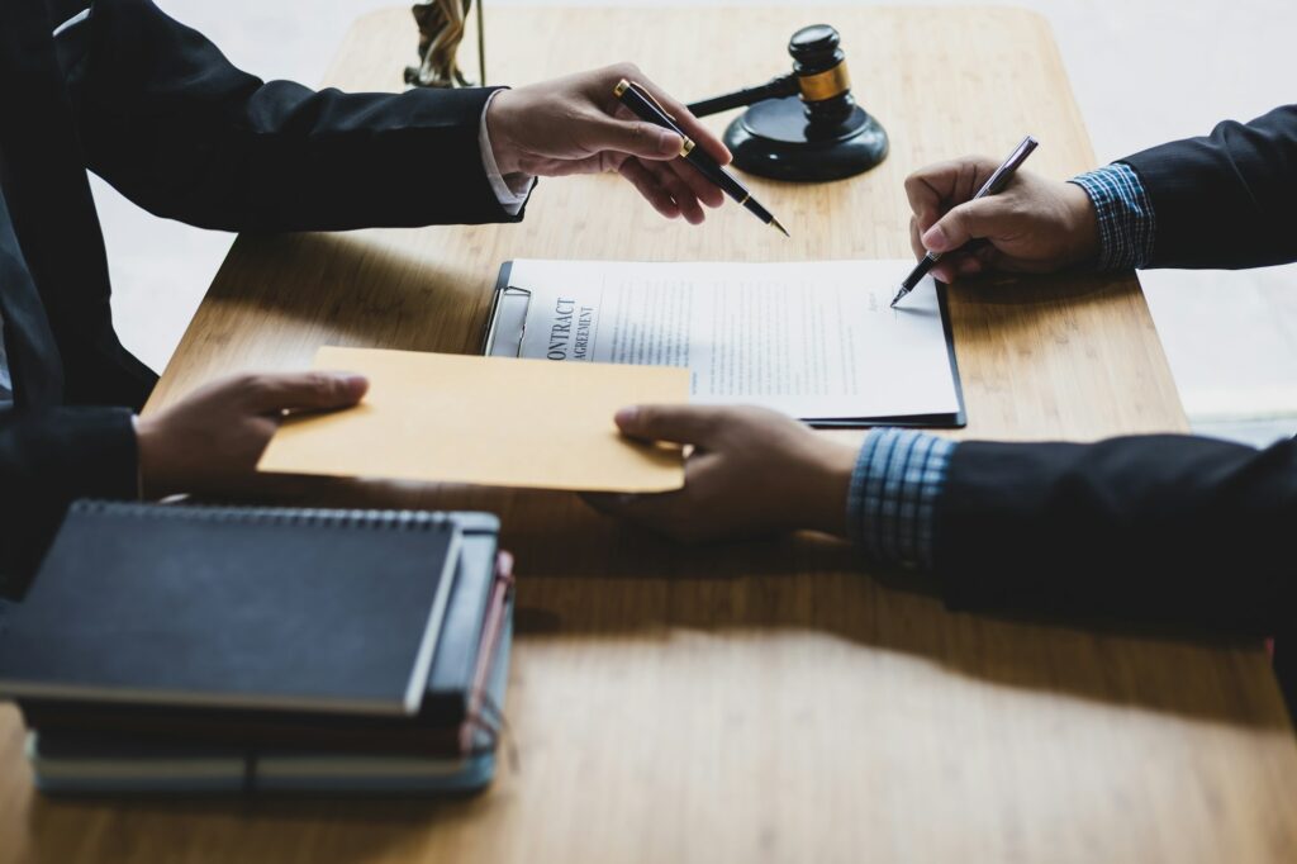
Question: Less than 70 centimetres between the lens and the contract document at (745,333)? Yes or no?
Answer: No.

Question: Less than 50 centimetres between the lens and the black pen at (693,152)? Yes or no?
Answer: No.

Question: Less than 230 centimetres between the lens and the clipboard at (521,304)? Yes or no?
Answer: Yes.

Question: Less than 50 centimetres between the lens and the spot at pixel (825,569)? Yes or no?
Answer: No.

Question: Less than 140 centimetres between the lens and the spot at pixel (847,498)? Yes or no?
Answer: Yes.

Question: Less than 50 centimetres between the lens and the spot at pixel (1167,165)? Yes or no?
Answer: No.

